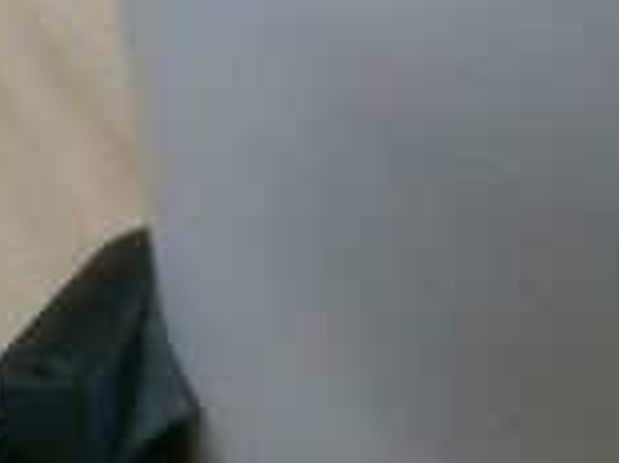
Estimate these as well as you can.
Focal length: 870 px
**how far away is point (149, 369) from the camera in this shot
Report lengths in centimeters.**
Maybe 8 centimeters.

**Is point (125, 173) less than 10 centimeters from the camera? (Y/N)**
N

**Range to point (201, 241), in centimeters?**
Close to 6 centimeters.

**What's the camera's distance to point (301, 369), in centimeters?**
6 centimeters or so.

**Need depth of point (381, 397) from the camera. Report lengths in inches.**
Around 2 inches.

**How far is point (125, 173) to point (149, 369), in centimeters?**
Around 22 centimeters, point to point.

